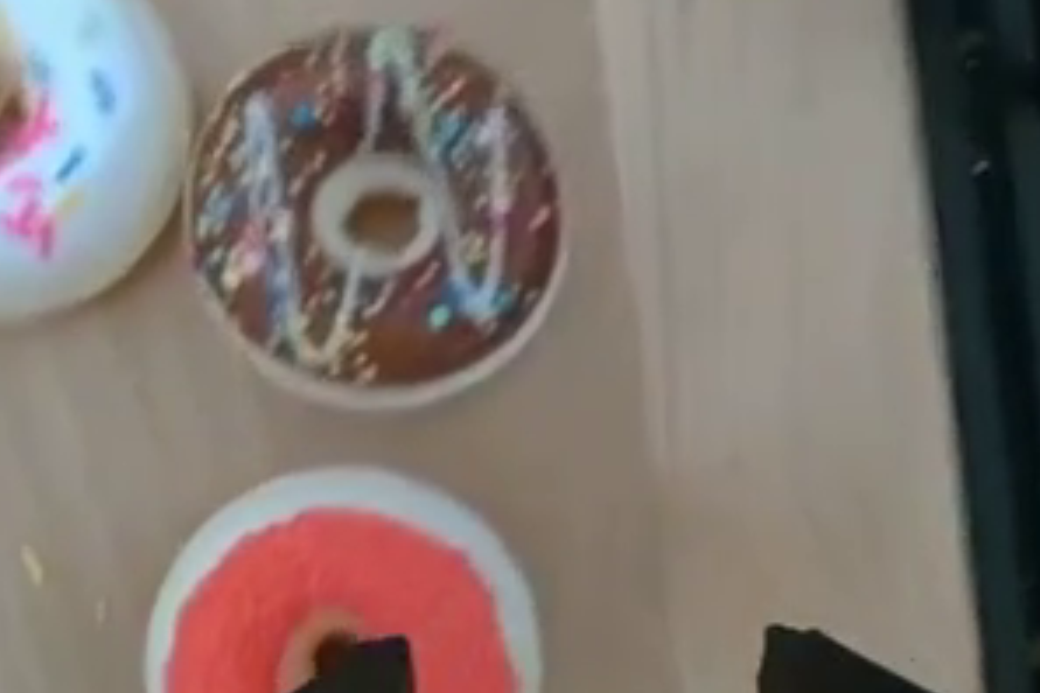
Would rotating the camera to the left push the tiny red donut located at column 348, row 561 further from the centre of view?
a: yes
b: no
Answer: b
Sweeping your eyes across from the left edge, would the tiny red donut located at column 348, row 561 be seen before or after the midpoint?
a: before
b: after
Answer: a
